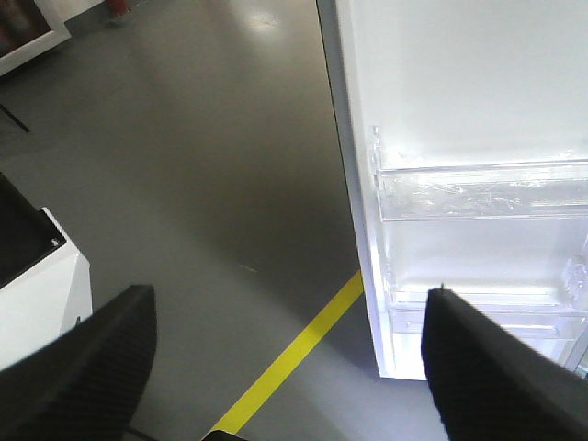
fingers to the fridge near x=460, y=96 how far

17.2 in.

